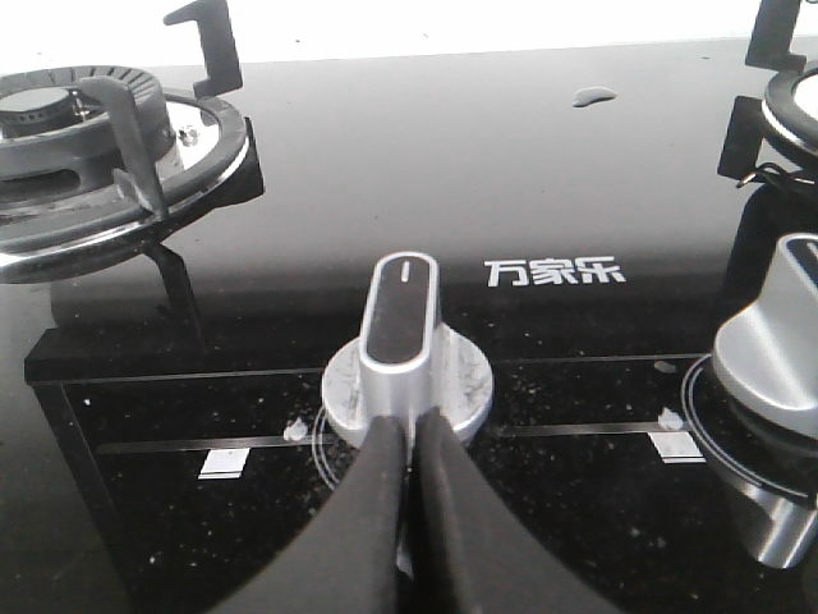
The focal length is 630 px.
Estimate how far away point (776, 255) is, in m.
0.160
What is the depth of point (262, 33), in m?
0.546
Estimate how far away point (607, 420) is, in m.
0.175
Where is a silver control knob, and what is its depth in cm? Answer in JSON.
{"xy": [407, 365], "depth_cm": 12.7}
